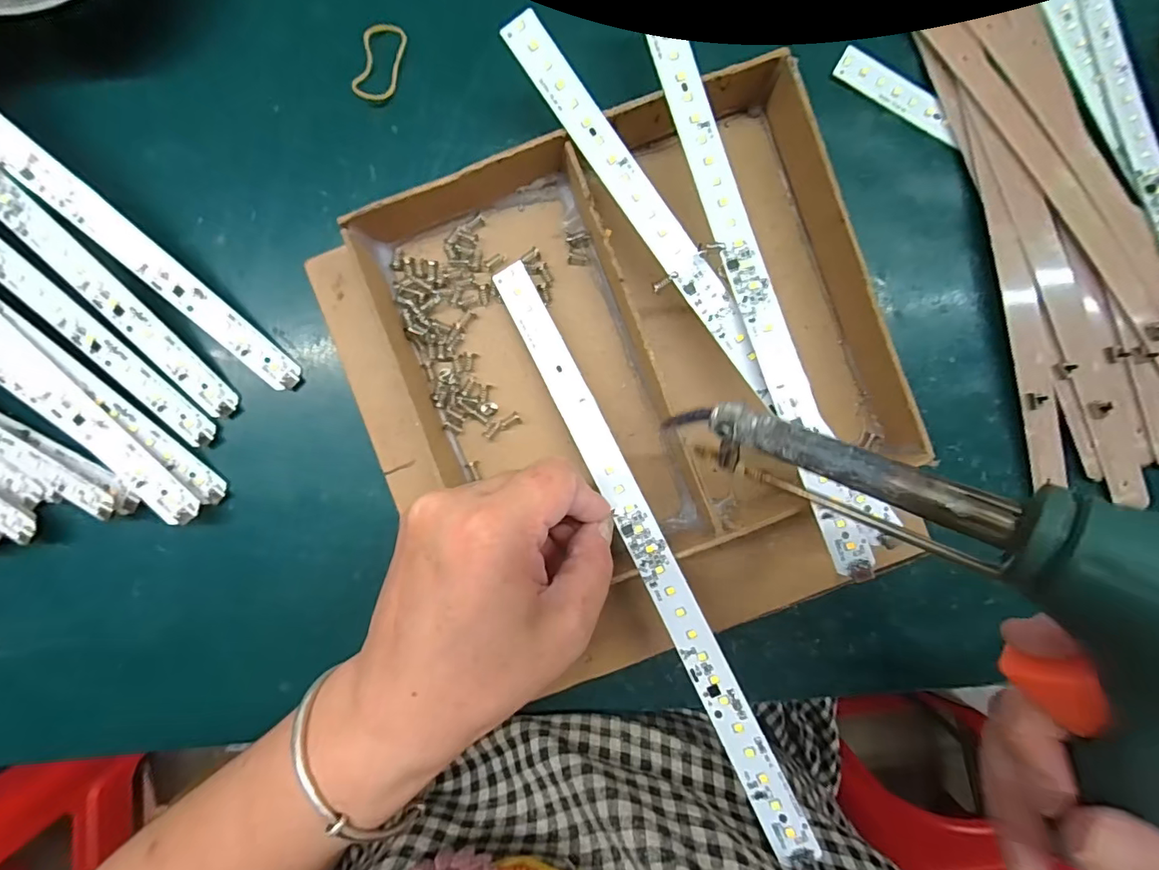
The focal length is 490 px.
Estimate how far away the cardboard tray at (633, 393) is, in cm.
24.4
